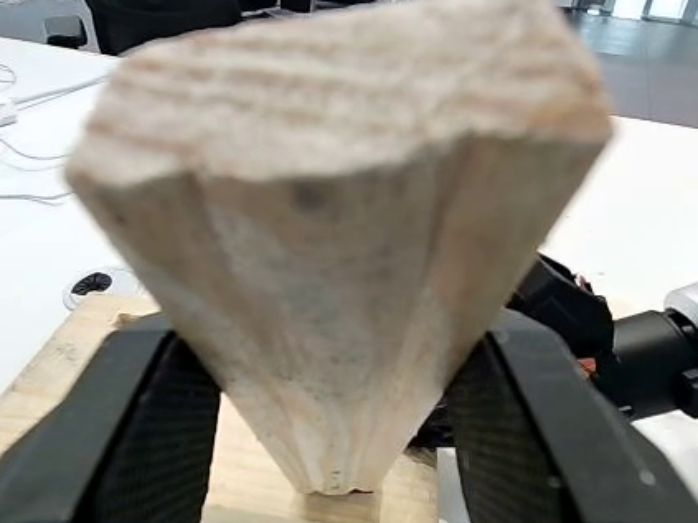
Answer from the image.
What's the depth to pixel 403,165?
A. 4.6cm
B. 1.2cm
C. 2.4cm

A. 4.6cm

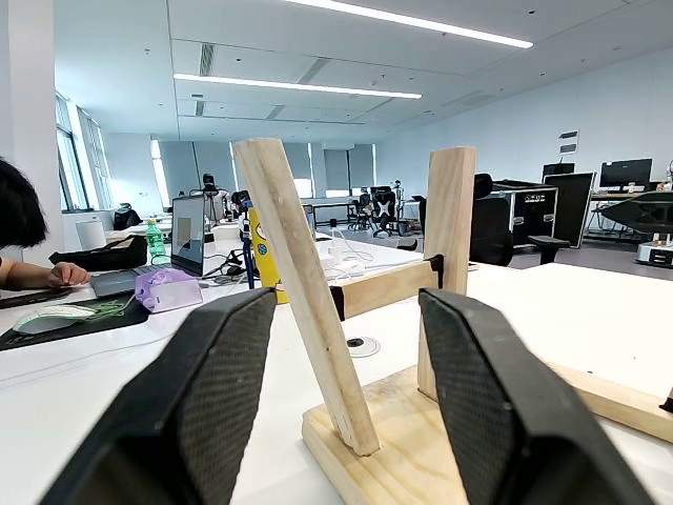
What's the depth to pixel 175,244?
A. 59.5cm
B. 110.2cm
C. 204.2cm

B. 110.2cm

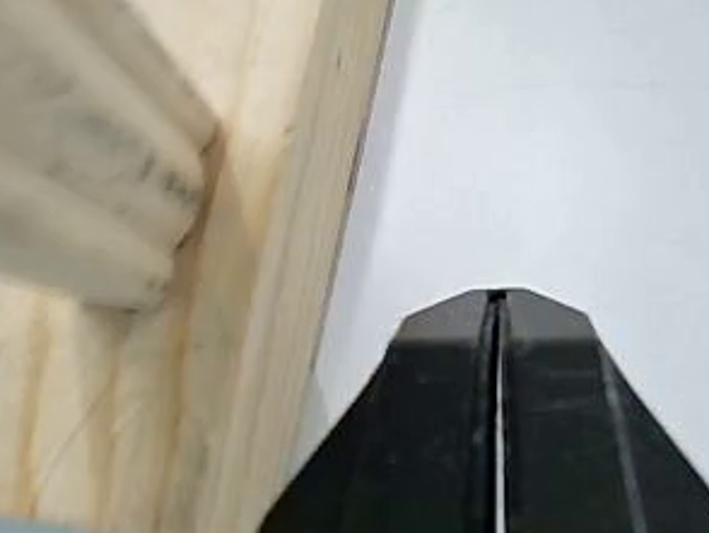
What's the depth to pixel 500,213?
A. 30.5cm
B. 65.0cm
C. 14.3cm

C. 14.3cm

